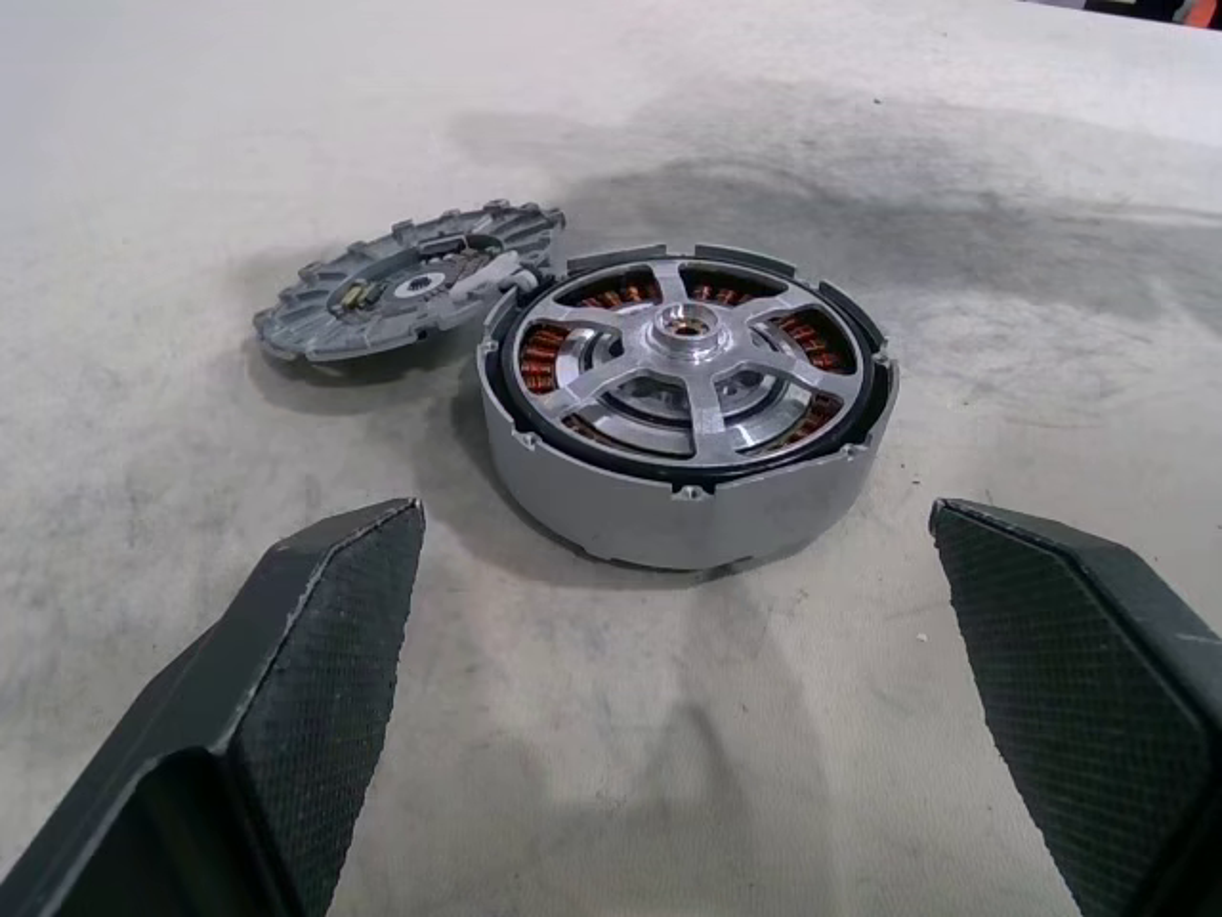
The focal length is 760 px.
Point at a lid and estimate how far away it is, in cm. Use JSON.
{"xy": [405, 285], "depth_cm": 20.1}
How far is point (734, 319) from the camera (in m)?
0.17
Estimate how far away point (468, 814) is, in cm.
10.8
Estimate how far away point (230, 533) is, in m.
0.15
